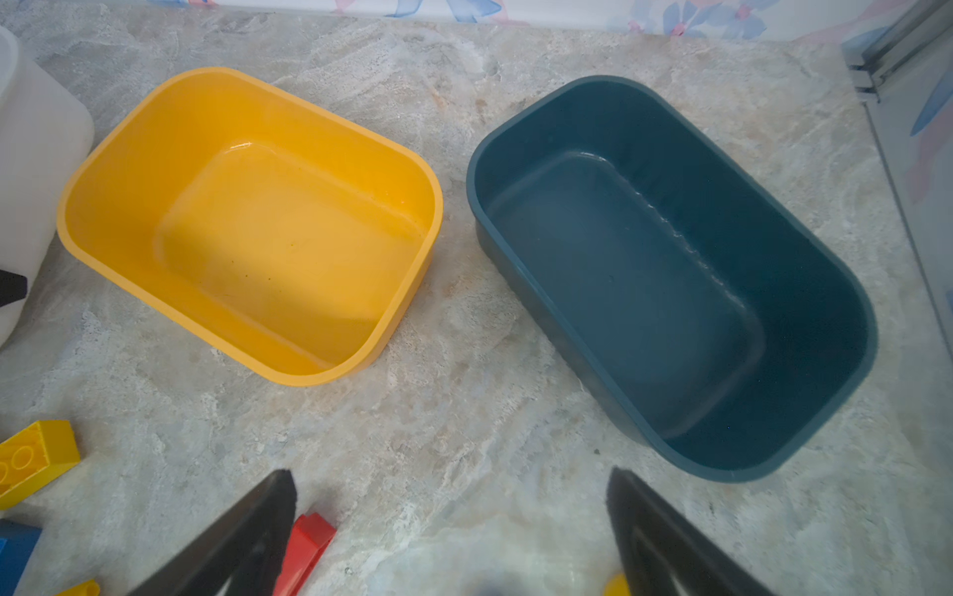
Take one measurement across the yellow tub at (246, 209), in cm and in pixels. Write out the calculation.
Real size ≈ 16.4 cm
Edge pixels: (187, 328), (321, 109)
Size in pixels = √((321 - 187)² + (328 - 109)²) = 257 px
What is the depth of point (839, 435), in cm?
23.6
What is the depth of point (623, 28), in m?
0.371
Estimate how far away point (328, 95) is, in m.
0.333
